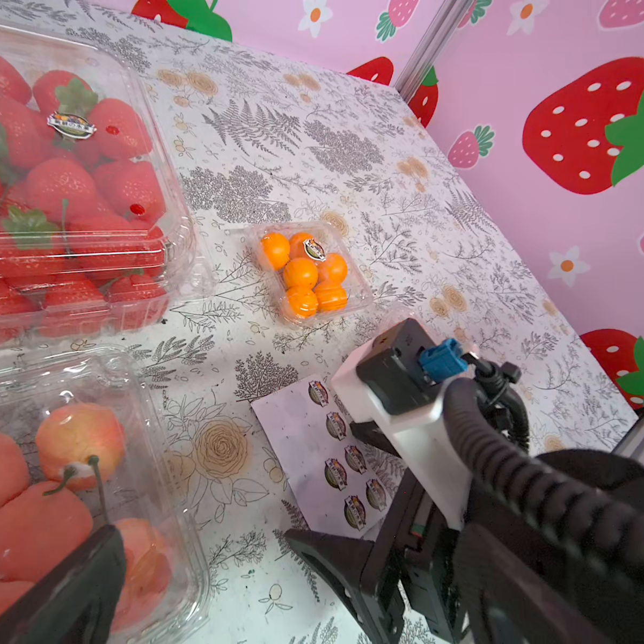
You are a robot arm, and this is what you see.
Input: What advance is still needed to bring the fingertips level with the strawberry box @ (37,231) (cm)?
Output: about 14.1 cm
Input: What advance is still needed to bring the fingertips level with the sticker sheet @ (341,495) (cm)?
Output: about 12.7 cm
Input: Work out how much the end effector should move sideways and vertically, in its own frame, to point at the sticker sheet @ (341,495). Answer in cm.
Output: right: 3.5 cm and down: 13.4 cm
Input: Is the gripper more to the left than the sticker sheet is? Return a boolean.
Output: true
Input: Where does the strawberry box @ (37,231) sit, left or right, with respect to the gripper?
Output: left
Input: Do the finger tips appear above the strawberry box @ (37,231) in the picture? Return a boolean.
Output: false
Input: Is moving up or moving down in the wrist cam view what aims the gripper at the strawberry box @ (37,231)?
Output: up
